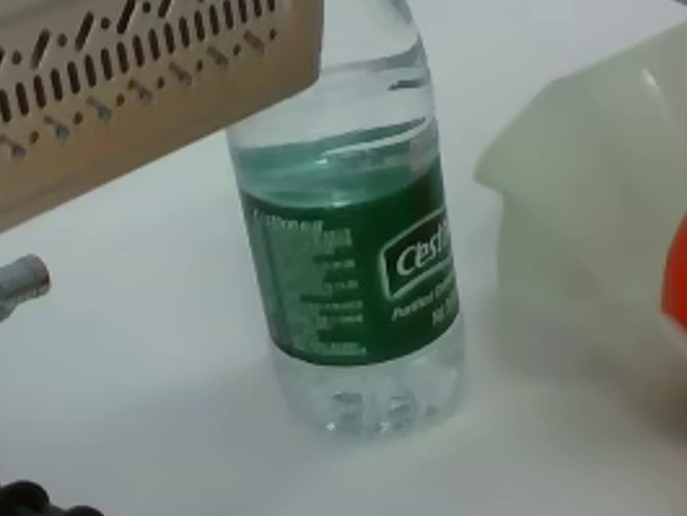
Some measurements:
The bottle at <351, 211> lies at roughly 17 in from the camera.
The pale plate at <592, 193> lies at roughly 20 in from the camera.
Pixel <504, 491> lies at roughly 18 in from the camera.
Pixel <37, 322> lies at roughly 22 in from the camera.
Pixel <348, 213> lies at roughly 17 in from the camera.
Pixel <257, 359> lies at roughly 21 in from the camera.
